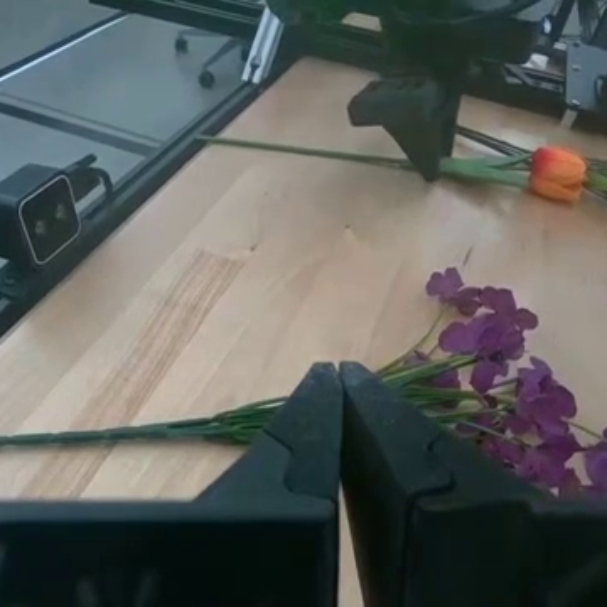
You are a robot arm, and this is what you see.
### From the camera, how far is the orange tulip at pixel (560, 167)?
Approximately 43 centimeters

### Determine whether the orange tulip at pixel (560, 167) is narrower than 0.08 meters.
Yes

